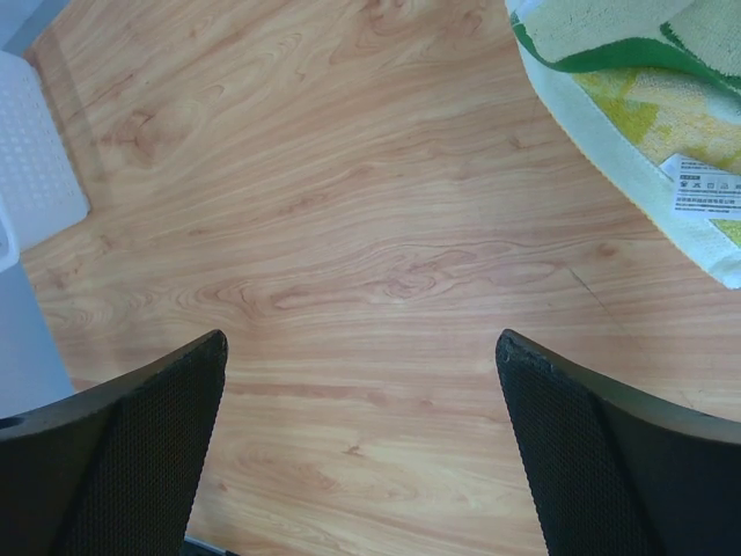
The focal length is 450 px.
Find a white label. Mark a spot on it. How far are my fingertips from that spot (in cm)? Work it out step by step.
Where the fingertips would meet: pixel (362, 337), depth ≈ 14.9 cm
White label: pixel (706, 190), depth ≈ 21.4 cm
Forward = object depth - fingertip depth = 21.4 - 14.9 = 6.5 cm
Right of the fingertips ≈ 16.6 cm
Down from the fingertips ≈ -6.2 cm
Total distance = √(forward² + right² + down²) = √(6.5² + 16.6² + (-6.2)²) = 18.9 cm
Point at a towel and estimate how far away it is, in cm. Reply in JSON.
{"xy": [652, 66], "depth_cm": 20.7}
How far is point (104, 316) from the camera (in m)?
0.626
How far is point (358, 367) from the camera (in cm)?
39.5
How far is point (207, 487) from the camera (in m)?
0.614
